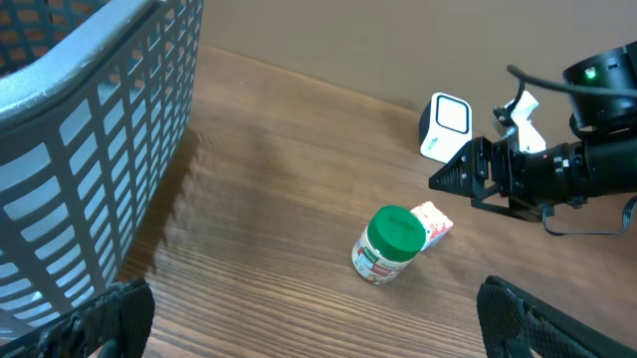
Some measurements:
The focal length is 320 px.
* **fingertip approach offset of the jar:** 0.221 m.
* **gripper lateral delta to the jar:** Right: 0.080 m.
